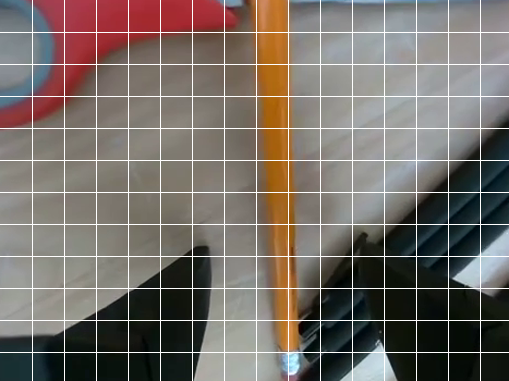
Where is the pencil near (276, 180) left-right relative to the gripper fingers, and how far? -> That's 0.003 metres left.
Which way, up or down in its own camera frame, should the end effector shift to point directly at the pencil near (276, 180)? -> Shift up.
